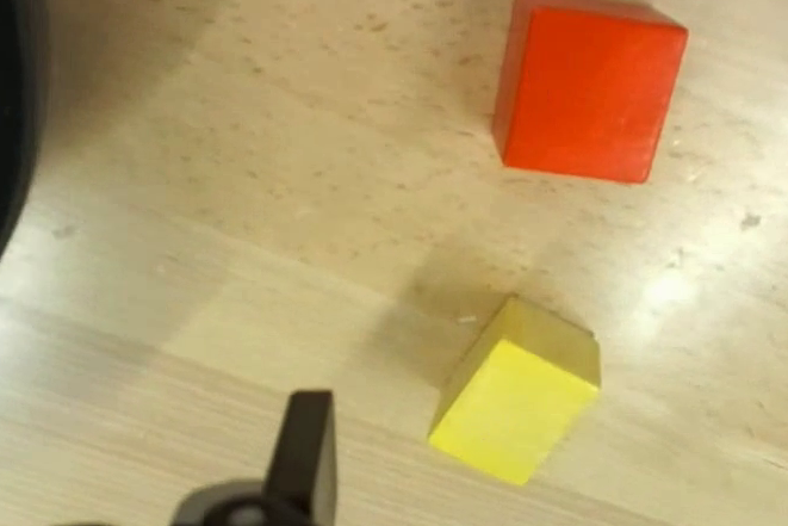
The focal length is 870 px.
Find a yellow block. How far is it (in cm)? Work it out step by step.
Location: (525, 381)
Edges: (467, 463), (568, 323)
Size in the image = √((568 − 467)² + (463 − 323)²) = 173 px
Real size ≈ 5.1 cm
Distance from the camera = focal length × real size / size in the image = 870 × 5.1 / 173 = 25.6 cm
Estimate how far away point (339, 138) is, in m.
0.233
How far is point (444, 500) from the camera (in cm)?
30.2
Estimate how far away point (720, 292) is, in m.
0.264
